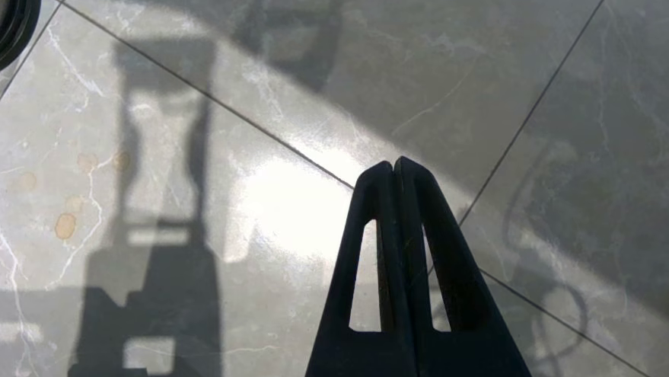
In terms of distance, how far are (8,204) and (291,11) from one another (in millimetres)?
451

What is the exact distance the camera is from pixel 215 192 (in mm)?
631

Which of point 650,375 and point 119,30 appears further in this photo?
point 119,30

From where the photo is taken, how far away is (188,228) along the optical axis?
63.2 centimetres

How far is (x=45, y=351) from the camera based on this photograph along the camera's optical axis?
641 mm

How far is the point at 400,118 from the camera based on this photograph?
0.615m

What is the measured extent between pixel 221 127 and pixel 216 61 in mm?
87

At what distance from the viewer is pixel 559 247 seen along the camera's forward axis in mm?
587

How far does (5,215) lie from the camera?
654 millimetres

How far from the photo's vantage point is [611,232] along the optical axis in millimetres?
582

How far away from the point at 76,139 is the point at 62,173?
4.8cm

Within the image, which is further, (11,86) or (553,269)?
(11,86)

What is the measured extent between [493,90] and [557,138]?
9.9 centimetres

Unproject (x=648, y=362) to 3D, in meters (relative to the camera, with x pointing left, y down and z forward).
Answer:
(-0.386, 0.214, 0.571)

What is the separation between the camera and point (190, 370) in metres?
0.623

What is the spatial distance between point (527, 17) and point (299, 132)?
0.324 metres

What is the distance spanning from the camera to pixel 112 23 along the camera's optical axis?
65.1cm

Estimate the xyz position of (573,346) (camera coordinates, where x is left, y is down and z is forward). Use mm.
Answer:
(-295, 195, 580)

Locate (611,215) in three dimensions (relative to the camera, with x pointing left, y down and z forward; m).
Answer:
(-0.343, 0.034, 0.583)

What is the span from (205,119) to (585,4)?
0.506m
